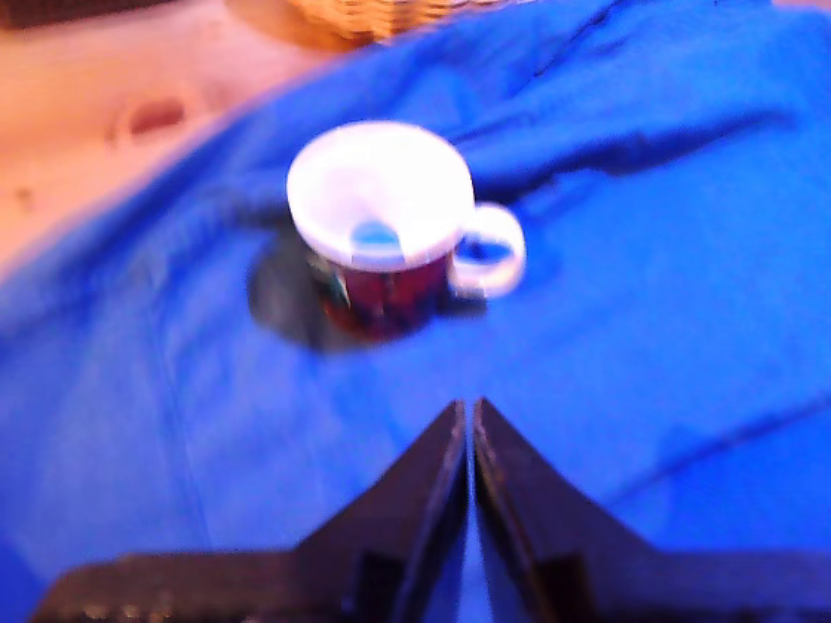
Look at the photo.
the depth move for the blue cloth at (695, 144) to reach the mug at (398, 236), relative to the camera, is closer
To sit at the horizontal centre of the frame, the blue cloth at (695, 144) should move left.
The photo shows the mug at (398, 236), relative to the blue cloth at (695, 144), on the left.
